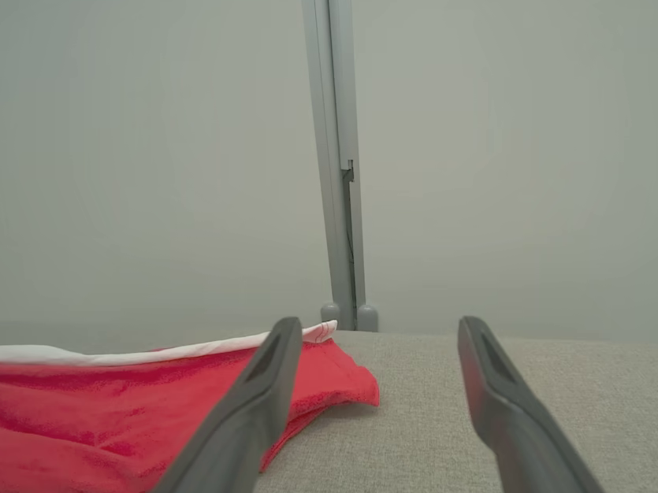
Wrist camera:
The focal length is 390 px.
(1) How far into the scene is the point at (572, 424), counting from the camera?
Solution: 23.9 centimetres
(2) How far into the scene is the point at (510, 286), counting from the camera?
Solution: 62.9 centimetres
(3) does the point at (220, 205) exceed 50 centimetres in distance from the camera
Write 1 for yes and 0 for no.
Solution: 1
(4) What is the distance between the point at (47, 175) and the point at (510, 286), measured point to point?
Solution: 86.5 centimetres
